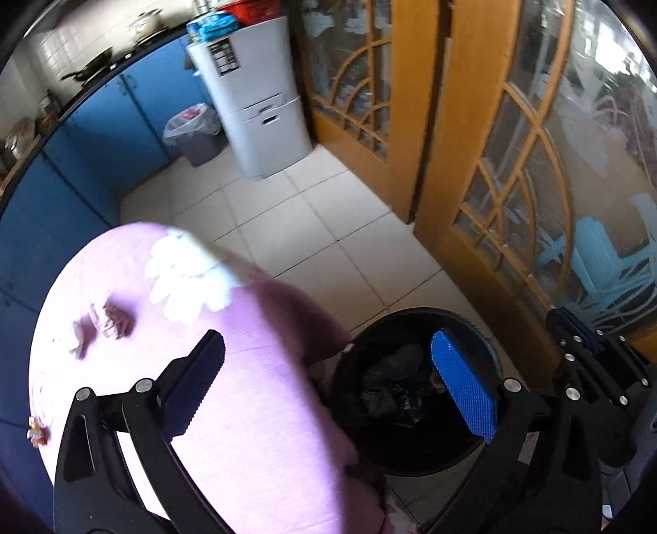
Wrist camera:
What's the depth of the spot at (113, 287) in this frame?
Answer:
20.6 cm
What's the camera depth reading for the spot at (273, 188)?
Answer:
107.7 cm
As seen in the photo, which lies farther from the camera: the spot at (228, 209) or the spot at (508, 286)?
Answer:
the spot at (228, 209)
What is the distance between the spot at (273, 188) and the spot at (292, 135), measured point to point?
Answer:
25.9 cm
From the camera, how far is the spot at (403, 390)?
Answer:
42.9 cm
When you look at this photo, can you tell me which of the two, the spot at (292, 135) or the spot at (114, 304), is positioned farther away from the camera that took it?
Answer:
the spot at (292, 135)
